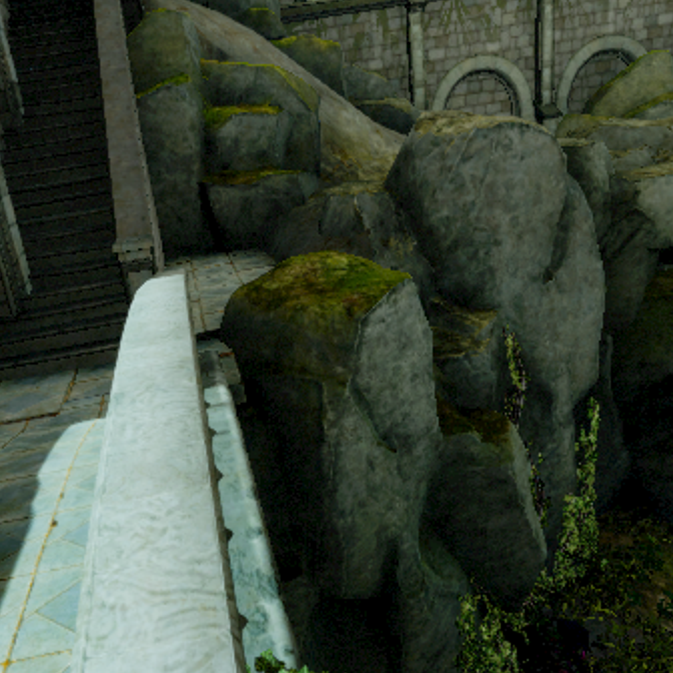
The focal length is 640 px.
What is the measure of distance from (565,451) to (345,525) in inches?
221

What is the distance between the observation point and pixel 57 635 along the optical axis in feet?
10.6

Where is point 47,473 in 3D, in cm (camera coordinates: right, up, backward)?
(-244, -116, -505)

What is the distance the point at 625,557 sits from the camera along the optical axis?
42.3 feet

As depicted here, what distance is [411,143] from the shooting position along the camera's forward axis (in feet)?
36.1

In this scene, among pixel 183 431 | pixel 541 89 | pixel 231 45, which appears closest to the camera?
pixel 183 431

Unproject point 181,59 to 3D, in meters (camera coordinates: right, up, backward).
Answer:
(-3.50, 6.11, -13.90)

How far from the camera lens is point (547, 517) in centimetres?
1191

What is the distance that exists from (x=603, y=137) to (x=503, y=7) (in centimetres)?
1182

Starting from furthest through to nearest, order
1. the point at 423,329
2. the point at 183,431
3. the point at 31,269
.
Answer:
the point at 31,269
the point at 423,329
the point at 183,431

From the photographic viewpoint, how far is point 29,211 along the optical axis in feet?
32.2

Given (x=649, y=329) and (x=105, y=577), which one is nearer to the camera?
(x=105, y=577)

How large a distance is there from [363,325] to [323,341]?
1.64ft

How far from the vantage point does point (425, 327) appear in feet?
28.1

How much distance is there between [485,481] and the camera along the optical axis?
30.0 feet

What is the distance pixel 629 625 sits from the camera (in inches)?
444

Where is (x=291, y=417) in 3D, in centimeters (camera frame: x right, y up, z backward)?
(-58, -96, -752)

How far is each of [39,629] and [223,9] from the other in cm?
1961

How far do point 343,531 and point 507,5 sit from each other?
906 inches

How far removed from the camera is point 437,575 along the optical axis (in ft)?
29.1

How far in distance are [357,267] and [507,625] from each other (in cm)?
697

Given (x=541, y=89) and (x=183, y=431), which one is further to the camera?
(x=541, y=89)

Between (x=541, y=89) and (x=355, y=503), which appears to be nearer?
(x=355, y=503)
